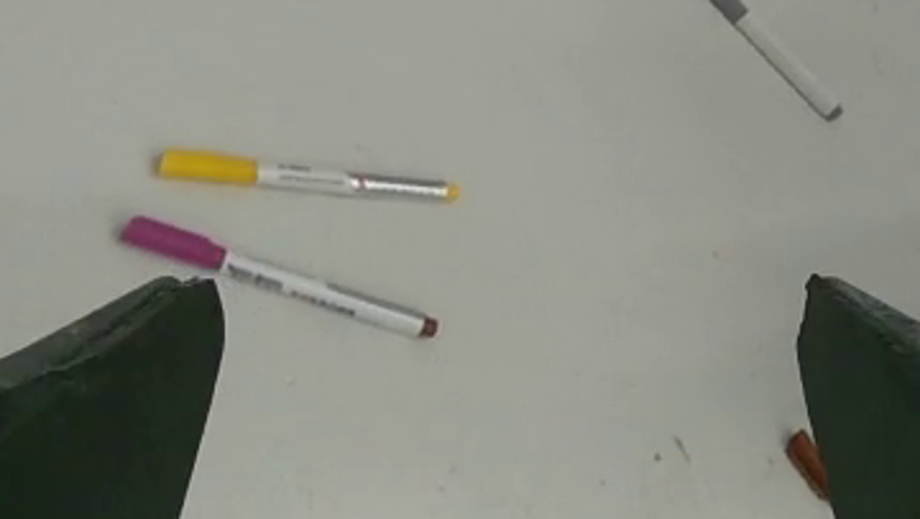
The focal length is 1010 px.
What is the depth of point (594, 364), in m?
0.496
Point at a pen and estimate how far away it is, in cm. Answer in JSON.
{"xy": [169, 241], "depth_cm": 41.3}
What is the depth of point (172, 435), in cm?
13.2
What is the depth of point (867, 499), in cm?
11.9
